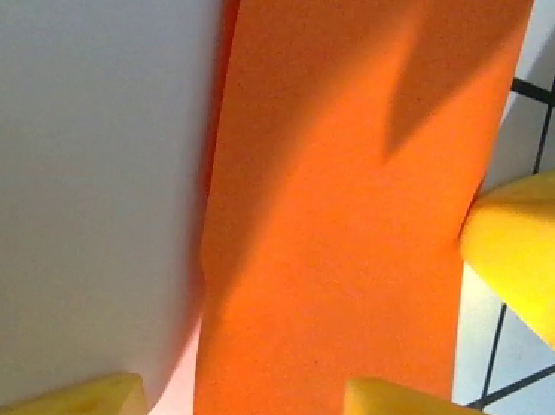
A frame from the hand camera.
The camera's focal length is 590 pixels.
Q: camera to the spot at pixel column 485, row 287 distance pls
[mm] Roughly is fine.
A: 182 millimeters.
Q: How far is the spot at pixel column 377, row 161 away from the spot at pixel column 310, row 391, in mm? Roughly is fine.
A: 49 millimeters.
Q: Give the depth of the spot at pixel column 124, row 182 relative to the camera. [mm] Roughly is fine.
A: 83 millimeters.
